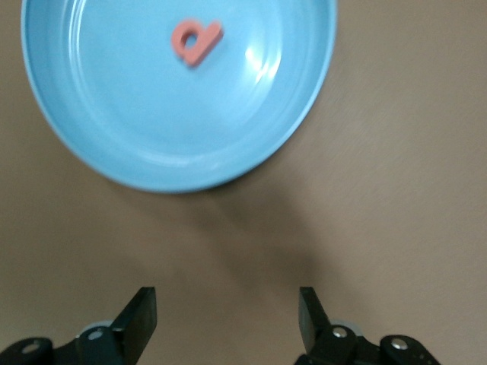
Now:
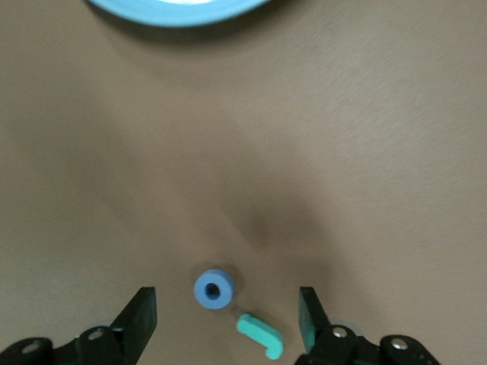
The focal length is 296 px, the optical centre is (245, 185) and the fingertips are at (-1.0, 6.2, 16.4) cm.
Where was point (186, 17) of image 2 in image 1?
[192, 183]
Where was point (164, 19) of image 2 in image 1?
[174, 186]
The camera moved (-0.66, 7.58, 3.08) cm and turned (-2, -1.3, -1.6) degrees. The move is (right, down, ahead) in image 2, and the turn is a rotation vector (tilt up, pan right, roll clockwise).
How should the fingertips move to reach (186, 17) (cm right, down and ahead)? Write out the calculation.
In image 1: (192, 183)
Lens distortion: small
Corrected for the turn = (192, 183) rotated by (2, 1.3, 1.6) degrees = (199, 171)
Shift in y = 171 - 17 = 154 px
Pixels from centre = 171 - 185 = -14 px
Depth = (focal length * move down - pixels from centre * move ahead) / shift = (296 * 7.58 - (-14) * 3.08) / 154 = (2243.68 - (-43.12)) / 154 = 2286.8 / 154 = 14.8 cm
Right of the camera = (x - centre x) * depth / focal length = (186 - 245) * 14.8 / 296 = -3.0 cm
Down from the camera = (y - centre y) * depth / focal length = (17 - 185) * 14.8 / 296 = -8.4 cm
Offset = (right, down, depth) - fingertips = (-3.0, -8.4, 14.8) - (-1.0, 6.2, 16.4) = (-2.0, -14.6, -1.6) cm
Would the fingertips close on that exact spot? no
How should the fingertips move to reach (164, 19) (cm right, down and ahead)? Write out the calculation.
In image 1: (174, 186)
Lens distortion: small
Corrected for the turn = (174, 186) rotated by (2, 1.3, 1.6) degrees = (181, 174)
Shift in y = 174 - 19 = 155 px
Pixels from centre = 174 - 185 = -11 px
Depth = (focal length * move down - pixels from centre * move ahead) / shift = (296 * 7.58 - (-11) * 3.08) / 155 = (2243.68 - (-33.88)) / 155 = 2277.56 / 155 = 14.7 cm
Right of the camera = (x - centre x) * depth / focal length = (164 - 245) * 14.7 / 296 = -4.0 cm
Down from the camera = (y - centre y) * depth / focal length = (19 - 185) * 14.7 / 296 = -8.2 cm
Offset = (right, down, depth) - fingertips = (-4.0, -8.2, 14.7) - (-1.0, 6.2, 16.4) = (-3.0, -14.4, -1.7) cm
Would the fingertips close on that exact spot? no
